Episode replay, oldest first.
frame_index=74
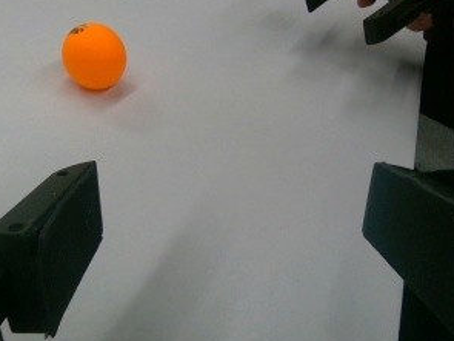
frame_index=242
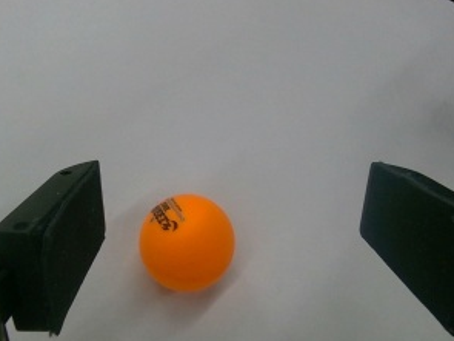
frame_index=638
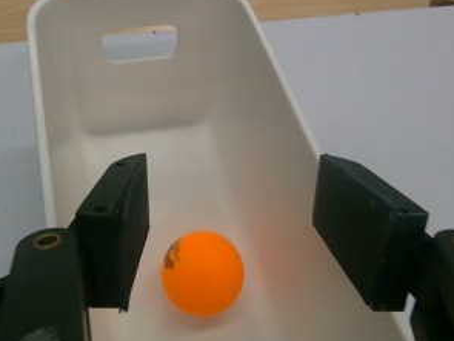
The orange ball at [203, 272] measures 0.042 m across.
